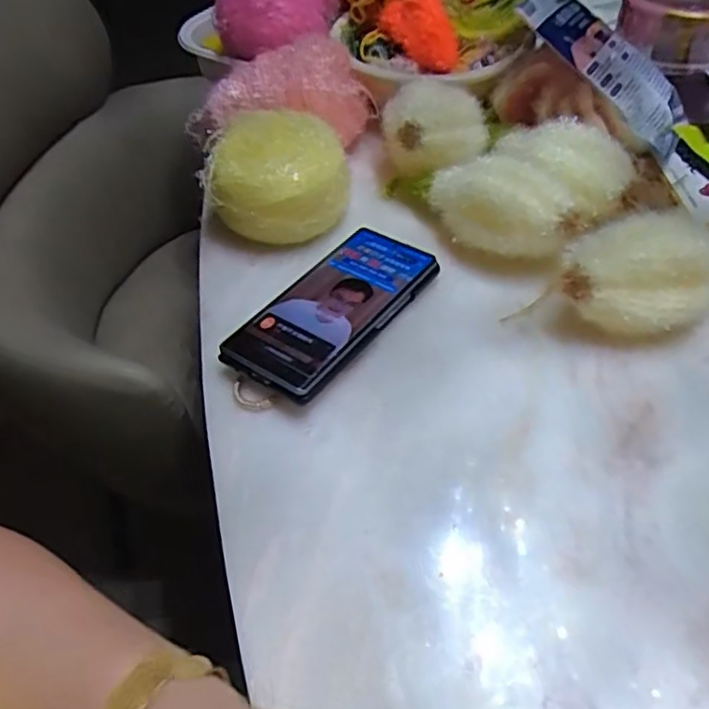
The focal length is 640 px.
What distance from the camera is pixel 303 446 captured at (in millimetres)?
402

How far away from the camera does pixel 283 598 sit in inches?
13.47

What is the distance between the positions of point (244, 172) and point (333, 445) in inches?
9.26

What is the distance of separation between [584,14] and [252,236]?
0.343 meters

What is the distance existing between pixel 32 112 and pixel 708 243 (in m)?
0.748

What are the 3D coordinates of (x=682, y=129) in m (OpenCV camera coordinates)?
(0.288, -0.197, 0.562)

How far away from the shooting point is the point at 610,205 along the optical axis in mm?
484

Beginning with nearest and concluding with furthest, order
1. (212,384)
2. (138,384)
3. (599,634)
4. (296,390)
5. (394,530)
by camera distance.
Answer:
(599,634)
(394,530)
(296,390)
(212,384)
(138,384)

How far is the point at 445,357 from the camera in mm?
444

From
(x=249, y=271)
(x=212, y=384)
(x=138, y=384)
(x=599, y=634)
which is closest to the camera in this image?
(x=599, y=634)

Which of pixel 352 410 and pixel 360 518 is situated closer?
pixel 360 518

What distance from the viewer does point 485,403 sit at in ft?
1.361

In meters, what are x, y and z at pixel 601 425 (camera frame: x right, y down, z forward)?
(0.153, 0.044, 0.397)

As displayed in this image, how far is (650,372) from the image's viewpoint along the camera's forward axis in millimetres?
423

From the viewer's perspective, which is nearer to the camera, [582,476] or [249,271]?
[582,476]

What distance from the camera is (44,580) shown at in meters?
0.298

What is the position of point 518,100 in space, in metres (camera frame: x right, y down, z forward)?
(0.146, -0.226, 0.571)

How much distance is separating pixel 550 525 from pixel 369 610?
110mm

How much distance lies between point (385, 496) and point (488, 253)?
0.209m

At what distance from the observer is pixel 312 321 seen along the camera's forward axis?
43.9 centimetres

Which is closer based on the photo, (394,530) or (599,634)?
(599,634)

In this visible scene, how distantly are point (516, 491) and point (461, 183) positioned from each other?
0.772 ft

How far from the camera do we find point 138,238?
0.961 meters
